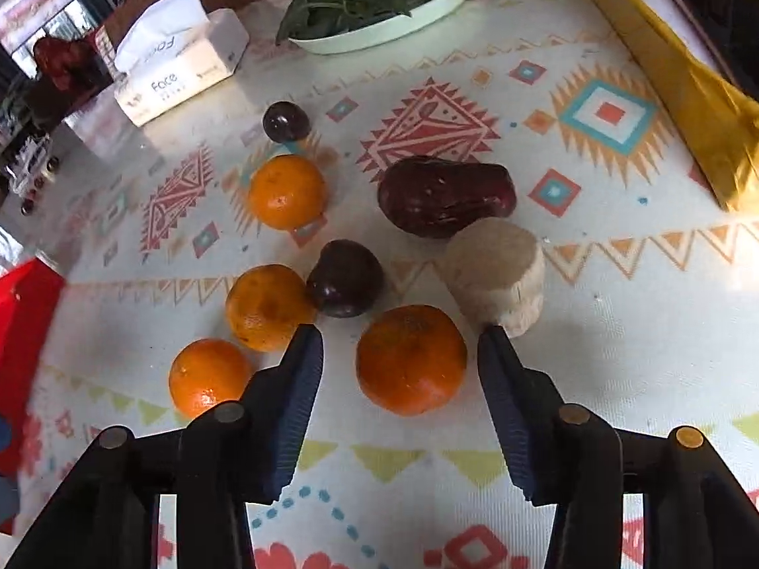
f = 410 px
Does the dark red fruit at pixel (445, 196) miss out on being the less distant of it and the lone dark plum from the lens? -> no
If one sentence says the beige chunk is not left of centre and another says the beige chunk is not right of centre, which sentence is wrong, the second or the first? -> the second
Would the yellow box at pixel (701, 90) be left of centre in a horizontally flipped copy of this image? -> yes
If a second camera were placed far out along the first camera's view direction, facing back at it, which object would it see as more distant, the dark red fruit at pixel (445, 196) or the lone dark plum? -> the dark red fruit
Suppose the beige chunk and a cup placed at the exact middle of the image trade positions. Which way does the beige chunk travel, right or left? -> left
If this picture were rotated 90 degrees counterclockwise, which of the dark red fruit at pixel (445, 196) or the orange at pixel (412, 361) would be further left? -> the dark red fruit
